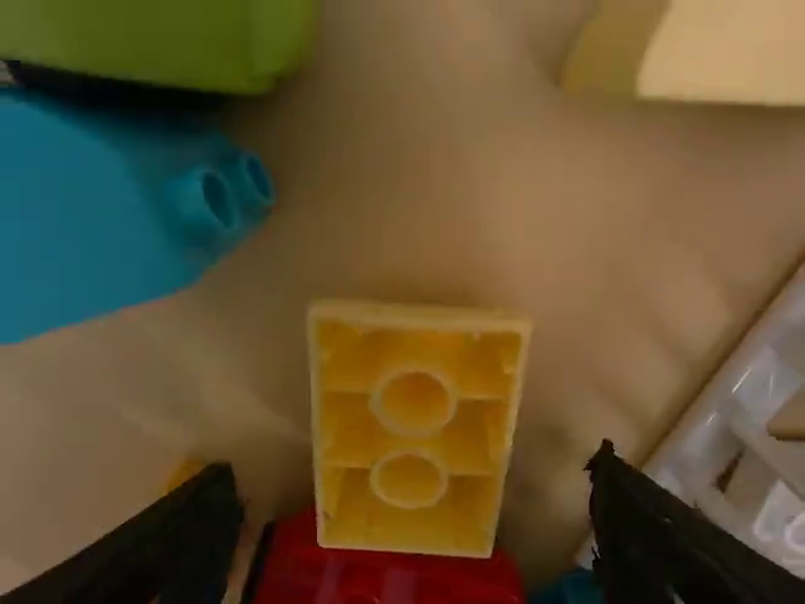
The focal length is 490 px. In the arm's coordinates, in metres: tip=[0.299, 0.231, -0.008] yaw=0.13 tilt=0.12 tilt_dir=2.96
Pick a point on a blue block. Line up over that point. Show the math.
Blue block: at (121, 206)
Where the gripper would land: (415, 485)
Error right in the image: about -0.032 m
Error up in the image: about 0.058 m
Image right, in the arm's axes = (cos(yaw), sin(yaw)) = (cos(0.13), sin(0.13)) = (0.992, 0.130)
Image up, in the arm's axes = (-sin(yaw), cos(yaw)) = (-0.130, 0.992)
Move = error right * image right + error up * image up = -0.032 * (0.992, 0.130) + 0.058 * (-0.130, 0.992) = (-0.039, 0.053) m
Goal = tip + move = (0.299, 0.231) + (-0.039, 0.053) = (0.260, 0.284) m
Distance to move = sqrt((-0.039)^2 + 0.053^2) = 0.066 m
Lined up already (within 0.02 m)? 0.066 >= 0.02, so no
